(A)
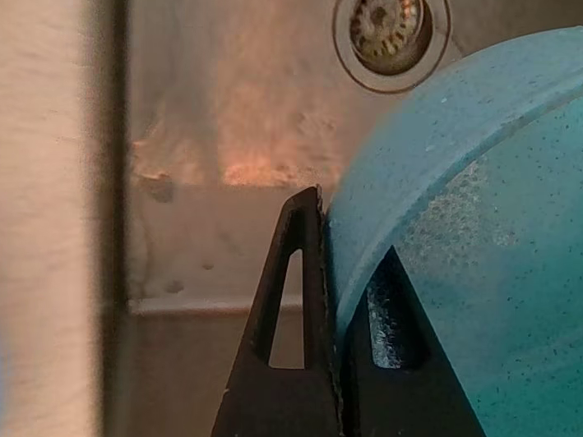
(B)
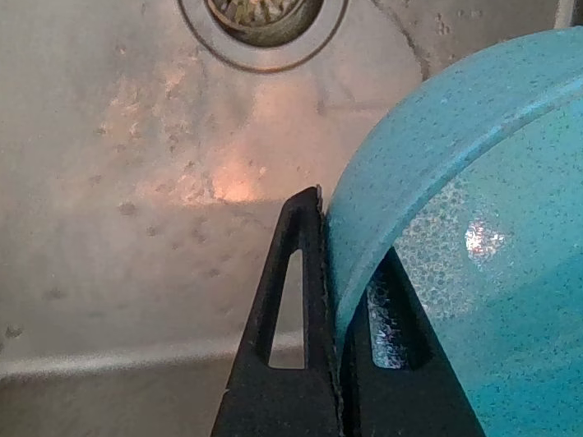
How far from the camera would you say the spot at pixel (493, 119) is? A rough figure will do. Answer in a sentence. Seen from the camera, the spot at pixel (493, 119) lies at a depth of 84 millimetres.
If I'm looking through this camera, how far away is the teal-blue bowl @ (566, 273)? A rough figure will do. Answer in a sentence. The teal-blue bowl @ (566, 273) has a depth from the camera of 162 millimetres.
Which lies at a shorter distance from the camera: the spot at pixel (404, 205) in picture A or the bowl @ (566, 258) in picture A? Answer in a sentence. Between the spot at pixel (404, 205) in picture A and the bowl @ (566, 258) in picture A, the one closer to the camera is the spot at pixel (404, 205) in picture A.
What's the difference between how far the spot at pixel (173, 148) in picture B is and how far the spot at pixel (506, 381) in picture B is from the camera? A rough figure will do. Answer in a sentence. The depth of the spot at pixel (173, 148) in picture B exceeds that of the spot at pixel (506, 381) in picture B by 204 millimetres.
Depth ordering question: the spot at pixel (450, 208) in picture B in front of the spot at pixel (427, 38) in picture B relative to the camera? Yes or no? Yes
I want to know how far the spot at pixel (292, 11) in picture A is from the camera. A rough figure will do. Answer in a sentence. The camera is separated from the spot at pixel (292, 11) in picture A by 466 millimetres.
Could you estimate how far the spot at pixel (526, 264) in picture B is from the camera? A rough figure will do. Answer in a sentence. The spot at pixel (526, 264) in picture B has a depth from the camera of 161 millimetres.
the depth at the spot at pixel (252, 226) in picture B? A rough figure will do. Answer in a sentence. By my estimate, the spot at pixel (252, 226) in picture B is 399 millimetres from the camera.
